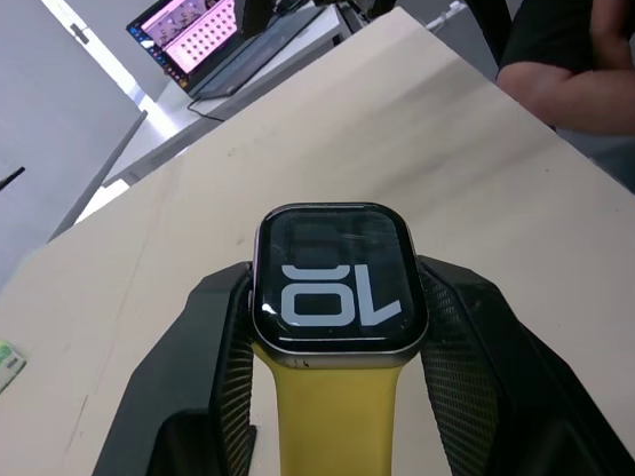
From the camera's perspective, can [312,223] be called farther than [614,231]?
No

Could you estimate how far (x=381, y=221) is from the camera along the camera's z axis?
98 millimetres

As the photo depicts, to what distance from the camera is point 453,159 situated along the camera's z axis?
338 mm

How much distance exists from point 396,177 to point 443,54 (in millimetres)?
222

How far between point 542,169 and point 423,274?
0.223m

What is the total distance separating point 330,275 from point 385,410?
0.092ft

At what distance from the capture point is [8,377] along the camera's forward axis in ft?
1.635

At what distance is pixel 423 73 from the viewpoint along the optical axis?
0.491 metres

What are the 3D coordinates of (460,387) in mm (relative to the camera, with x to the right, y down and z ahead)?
(23, 24, 73)

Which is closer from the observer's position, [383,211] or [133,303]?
[383,211]

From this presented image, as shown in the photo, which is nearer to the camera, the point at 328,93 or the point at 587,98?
the point at 328,93

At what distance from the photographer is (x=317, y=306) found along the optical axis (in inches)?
3.24

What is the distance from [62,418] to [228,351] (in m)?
0.408

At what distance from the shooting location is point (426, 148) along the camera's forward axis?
1.222ft

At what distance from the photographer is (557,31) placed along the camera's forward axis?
932mm

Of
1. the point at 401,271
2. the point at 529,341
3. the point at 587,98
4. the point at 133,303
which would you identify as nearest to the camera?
the point at 529,341

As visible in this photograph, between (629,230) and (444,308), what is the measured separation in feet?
0.597

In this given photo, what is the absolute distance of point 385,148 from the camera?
16.35 inches

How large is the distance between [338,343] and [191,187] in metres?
0.652

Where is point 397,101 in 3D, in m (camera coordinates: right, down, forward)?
(0.084, -0.146, 0.476)

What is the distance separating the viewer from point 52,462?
0.343m

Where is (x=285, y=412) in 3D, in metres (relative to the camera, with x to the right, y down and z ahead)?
(-0.006, 0.034, 0.086)

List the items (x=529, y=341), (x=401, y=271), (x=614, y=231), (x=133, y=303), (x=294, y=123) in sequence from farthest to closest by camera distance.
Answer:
(x=294, y=123)
(x=133, y=303)
(x=614, y=231)
(x=401, y=271)
(x=529, y=341)
